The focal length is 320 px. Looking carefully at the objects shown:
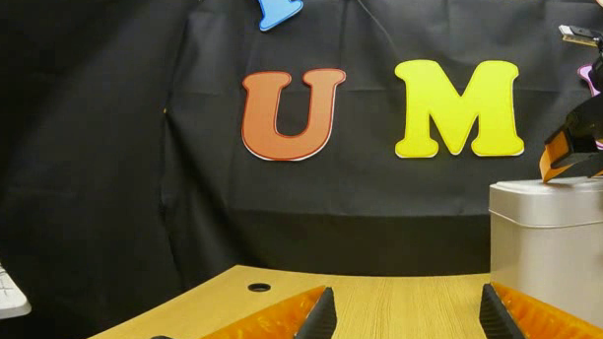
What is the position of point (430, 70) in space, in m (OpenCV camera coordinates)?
(0.326, -0.302, 0.743)

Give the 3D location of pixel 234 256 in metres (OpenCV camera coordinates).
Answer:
(-0.203, 0.272, 0.855)

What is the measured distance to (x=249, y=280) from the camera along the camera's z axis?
713 mm

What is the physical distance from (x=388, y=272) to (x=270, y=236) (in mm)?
320

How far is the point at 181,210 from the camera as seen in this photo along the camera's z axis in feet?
2.79

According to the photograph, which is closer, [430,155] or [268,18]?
[430,155]

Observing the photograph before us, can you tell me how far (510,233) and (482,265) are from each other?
432mm

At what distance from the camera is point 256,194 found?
0.83m

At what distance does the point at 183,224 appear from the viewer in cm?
84.9

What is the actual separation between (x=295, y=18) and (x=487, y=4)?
0.59m

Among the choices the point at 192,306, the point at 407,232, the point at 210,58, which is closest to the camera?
the point at 192,306

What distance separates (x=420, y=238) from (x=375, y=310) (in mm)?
261

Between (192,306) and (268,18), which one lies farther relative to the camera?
(268,18)

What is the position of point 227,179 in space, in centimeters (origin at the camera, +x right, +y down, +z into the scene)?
(-20.6, 3.2, 84.6)

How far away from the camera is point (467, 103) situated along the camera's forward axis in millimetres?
711

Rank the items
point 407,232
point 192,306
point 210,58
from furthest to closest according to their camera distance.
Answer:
1. point 210,58
2. point 407,232
3. point 192,306

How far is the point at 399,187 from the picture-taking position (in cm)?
73.5

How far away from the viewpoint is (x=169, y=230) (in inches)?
33.12

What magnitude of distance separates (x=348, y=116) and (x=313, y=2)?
447 mm

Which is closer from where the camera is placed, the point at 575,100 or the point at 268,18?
the point at 575,100

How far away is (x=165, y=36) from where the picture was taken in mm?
829

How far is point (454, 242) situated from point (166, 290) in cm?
80.8

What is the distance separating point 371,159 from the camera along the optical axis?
30.22 inches
